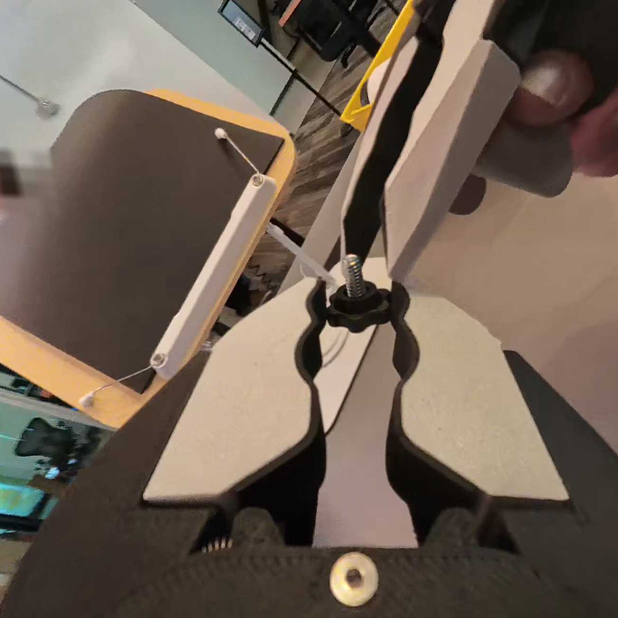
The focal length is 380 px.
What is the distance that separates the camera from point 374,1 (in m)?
2.44

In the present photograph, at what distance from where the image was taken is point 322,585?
4.8 cm

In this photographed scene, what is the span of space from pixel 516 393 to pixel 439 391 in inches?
0.64

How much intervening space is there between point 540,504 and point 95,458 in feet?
0.25

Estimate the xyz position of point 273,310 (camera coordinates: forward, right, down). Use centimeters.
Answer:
(11.0, -0.8, 0.1)

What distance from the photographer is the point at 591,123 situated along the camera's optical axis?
137mm

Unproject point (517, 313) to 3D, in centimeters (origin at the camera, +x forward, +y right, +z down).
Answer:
(27.1, 15.9, 0.4)

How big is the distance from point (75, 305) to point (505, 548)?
442 millimetres

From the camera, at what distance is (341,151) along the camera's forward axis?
10.280 ft

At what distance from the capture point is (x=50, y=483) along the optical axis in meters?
3.90

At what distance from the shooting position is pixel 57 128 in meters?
4.06

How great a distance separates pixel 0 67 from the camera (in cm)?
385.3

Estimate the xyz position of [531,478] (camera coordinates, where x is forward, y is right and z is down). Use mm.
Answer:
(60, 38, 29)

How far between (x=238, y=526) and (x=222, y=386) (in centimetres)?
3.2

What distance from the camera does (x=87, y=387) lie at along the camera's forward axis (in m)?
0.39

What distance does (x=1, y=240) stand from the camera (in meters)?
0.51
